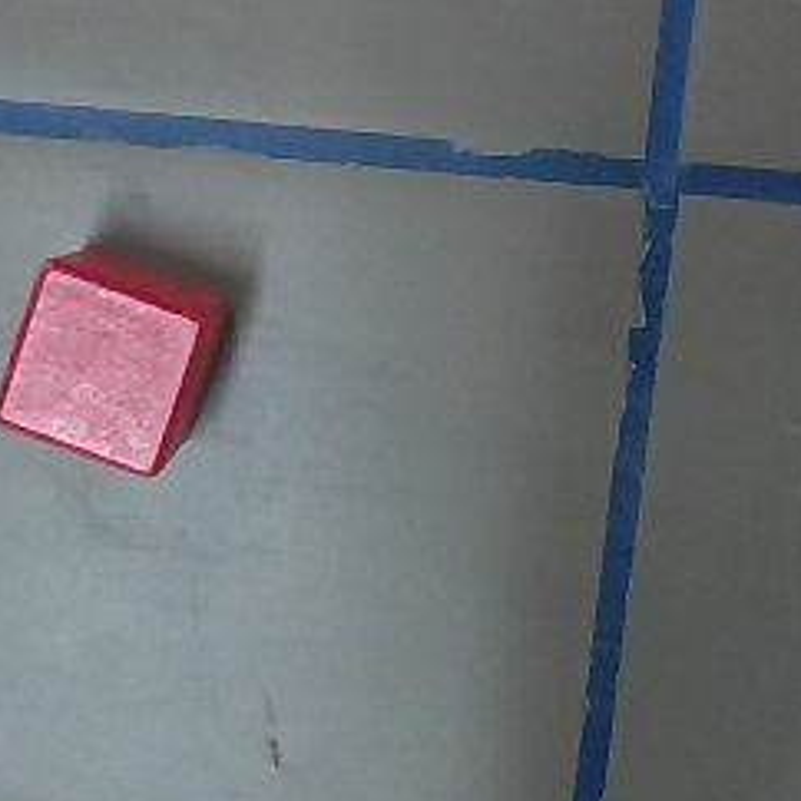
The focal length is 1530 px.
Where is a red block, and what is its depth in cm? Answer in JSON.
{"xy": [117, 339], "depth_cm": 42.2}
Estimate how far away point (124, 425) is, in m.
0.42
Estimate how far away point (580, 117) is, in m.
0.46
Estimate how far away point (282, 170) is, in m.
0.46
